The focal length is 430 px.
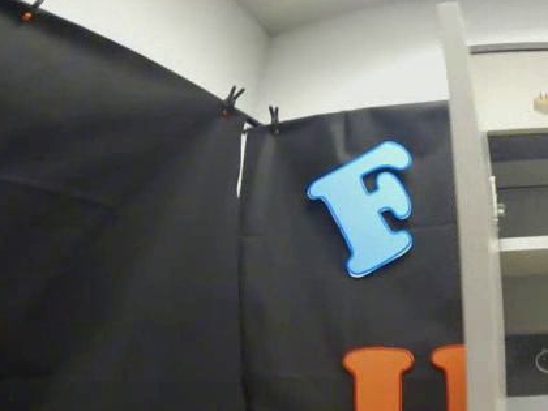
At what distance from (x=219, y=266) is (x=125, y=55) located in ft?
1.90

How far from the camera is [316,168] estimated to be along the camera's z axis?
96.4 centimetres

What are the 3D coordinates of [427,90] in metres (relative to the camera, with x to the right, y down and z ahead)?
(0.448, -0.431, 1.227)

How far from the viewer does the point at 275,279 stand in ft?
2.99

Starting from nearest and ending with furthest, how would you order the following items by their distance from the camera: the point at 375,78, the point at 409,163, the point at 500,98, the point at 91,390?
the point at 500,98
the point at 91,390
the point at 409,163
the point at 375,78

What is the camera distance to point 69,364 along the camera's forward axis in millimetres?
612

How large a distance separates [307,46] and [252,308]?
1.19 metres

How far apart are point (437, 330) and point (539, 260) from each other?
387mm

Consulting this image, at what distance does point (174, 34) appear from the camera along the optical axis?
1272 mm

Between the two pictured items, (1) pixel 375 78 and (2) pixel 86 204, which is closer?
(2) pixel 86 204

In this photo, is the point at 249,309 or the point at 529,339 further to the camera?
the point at 249,309

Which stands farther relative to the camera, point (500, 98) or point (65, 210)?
point (65, 210)

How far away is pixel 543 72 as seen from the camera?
1.292ft

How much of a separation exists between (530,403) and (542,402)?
0.060 ft

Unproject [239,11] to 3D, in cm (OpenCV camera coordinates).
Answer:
(-21.9, -92.3, 159.4)

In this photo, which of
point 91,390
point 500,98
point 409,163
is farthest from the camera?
point 409,163

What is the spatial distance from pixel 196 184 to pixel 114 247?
0.26 meters

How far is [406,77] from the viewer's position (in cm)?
128.4

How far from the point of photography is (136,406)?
2.209 ft

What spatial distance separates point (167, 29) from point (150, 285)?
3.116 feet

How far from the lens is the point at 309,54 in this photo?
1.54 m

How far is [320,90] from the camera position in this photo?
4.663ft

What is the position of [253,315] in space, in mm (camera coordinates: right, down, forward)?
(-52, 270, 906)
